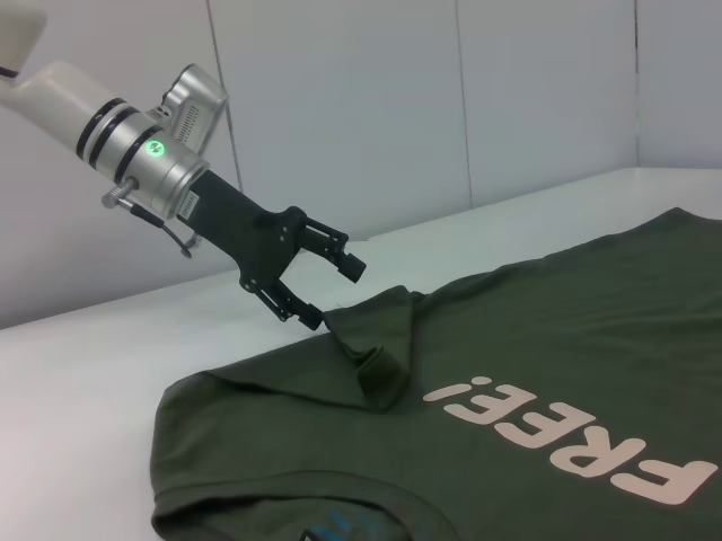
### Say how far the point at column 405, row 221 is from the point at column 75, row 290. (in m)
It's about 0.482 meters.

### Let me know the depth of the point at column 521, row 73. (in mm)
It's 1128 millimeters away.

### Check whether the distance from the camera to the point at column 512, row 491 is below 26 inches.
yes

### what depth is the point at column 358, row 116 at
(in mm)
988 millimeters or so.

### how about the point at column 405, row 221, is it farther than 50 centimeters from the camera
yes

